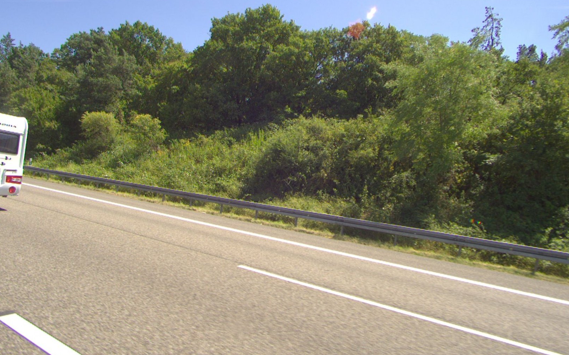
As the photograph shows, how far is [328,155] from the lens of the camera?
19018mm

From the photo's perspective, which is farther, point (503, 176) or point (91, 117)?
point (91, 117)

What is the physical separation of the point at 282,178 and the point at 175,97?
2085 cm

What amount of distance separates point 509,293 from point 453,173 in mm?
10335

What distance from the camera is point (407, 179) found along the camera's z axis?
55.8 ft

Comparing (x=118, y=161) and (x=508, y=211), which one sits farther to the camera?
(x=118, y=161)

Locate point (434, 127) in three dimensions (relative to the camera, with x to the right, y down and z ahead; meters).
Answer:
(6.70, -2.17, 15.98)

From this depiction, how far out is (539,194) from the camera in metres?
14.4

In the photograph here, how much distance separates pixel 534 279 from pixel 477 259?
2814 mm

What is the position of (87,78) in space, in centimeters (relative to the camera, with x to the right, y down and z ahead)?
(-1948, -941, 3350)

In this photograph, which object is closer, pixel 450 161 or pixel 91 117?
pixel 450 161

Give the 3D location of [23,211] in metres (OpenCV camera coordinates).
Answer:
(-7.23, 0.89, 9.22)

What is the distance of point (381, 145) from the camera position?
18893 millimetres

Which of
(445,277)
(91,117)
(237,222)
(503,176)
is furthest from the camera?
(91,117)

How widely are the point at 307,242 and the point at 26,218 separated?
758cm

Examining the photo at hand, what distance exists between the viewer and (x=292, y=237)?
11472 millimetres

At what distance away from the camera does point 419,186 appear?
16181 millimetres

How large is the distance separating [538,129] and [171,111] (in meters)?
26.5

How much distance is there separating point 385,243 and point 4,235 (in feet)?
36.7

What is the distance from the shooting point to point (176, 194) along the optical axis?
56.9 feet

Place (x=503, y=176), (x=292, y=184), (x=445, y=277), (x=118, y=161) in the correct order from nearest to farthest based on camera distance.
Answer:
(x=445, y=277), (x=503, y=176), (x=292, y=184), (x=118, y=161)

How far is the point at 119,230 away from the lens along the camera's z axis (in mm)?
8188

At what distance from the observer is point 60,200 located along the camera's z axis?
42.1 ft
